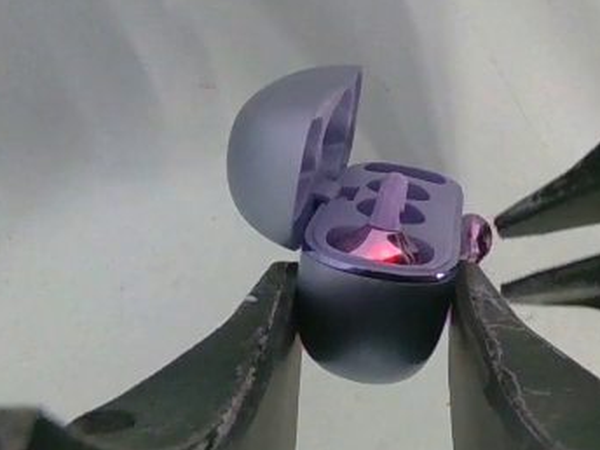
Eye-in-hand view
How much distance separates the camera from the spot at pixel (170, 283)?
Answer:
191 mm
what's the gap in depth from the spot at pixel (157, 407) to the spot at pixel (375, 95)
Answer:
170 mm
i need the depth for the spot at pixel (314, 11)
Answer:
241 mm
